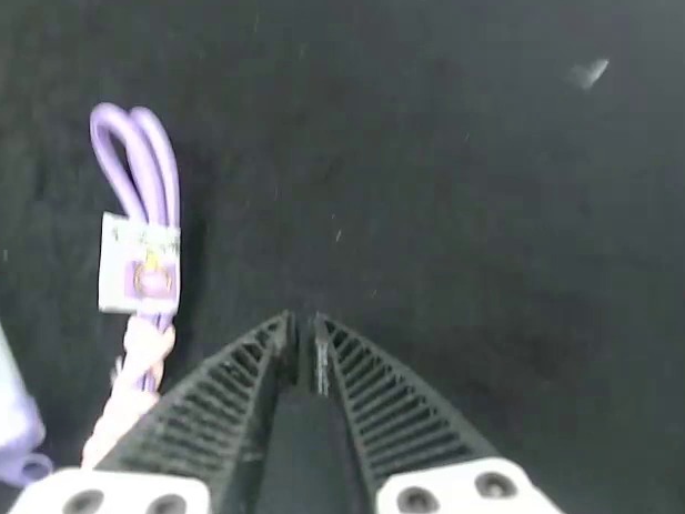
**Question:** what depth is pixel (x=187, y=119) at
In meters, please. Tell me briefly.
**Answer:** From the lens, pixel (x=187, y=119) is about 0.219 meters away.

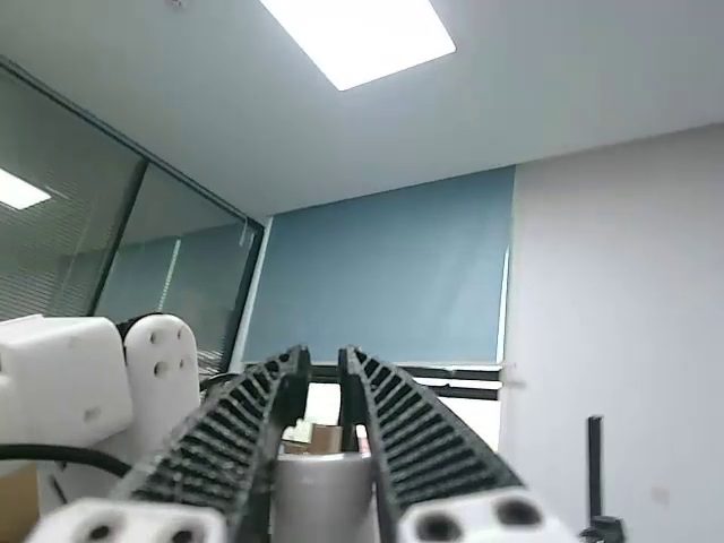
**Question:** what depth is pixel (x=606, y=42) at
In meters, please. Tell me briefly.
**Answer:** From the lens, pixel (x=606, y=42) is about 1.831 meters away.

